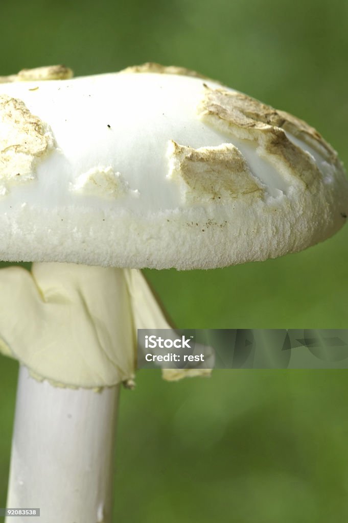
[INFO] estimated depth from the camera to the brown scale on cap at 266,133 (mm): 135
